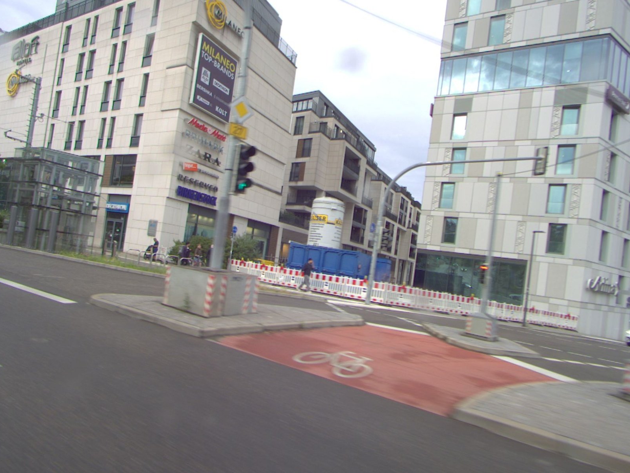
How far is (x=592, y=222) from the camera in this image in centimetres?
2894

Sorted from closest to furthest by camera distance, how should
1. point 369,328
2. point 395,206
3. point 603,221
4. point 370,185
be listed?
1. point 369,328
2. point 603,221
3. point 370,185
4. point 395,206

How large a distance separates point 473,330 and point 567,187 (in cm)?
2596

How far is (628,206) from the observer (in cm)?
3235

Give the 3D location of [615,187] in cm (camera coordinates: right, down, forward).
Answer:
(2282, -358, 3086)

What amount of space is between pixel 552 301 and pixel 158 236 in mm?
29484

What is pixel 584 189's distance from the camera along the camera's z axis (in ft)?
95.8

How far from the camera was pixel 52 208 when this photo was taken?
713 inches

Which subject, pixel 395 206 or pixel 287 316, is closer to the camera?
pixel 287 316

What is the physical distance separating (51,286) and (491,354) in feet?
32.0

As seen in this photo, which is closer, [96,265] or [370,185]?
[96,265]

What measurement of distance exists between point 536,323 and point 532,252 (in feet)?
20.9

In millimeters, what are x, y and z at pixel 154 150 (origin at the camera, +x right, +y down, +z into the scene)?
(-12411, -6409, 29675)

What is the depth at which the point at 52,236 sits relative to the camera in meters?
15.4

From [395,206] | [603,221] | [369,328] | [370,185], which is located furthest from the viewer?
[395,206]

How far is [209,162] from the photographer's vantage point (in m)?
31.4

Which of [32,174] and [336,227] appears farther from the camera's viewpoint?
[336,227]

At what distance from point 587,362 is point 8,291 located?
13.4m

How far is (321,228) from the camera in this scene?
28051 millimetres

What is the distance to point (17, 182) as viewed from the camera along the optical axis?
18292mm

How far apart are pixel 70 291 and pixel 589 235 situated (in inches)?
1275

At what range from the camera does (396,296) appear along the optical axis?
19042 millimetres

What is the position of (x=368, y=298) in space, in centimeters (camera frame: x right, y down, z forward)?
(228, 260, 1689)
